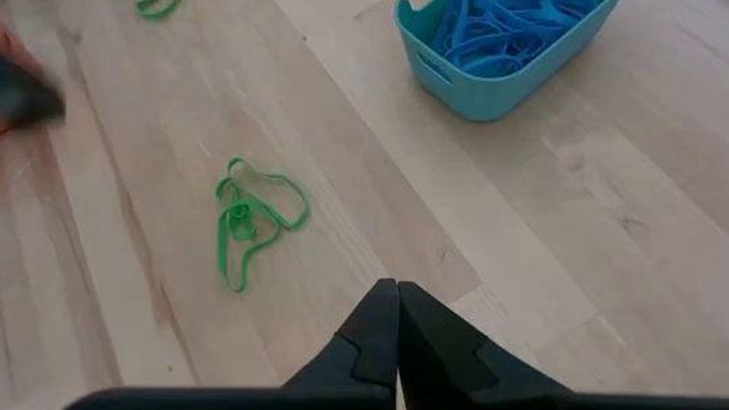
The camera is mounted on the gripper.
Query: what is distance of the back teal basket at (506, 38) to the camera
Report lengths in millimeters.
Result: 314 millimetres.
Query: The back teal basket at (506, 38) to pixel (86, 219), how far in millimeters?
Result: 346 millimetres.
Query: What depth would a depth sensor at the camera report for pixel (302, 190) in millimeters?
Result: 320 millimetres.
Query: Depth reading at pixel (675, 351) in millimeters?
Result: 243 millimetres.
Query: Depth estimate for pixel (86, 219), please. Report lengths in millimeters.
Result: 337 millimetres.
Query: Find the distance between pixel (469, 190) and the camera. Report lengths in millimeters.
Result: 301 millimetres.
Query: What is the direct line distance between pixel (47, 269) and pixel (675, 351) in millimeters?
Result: 426 millimetres.
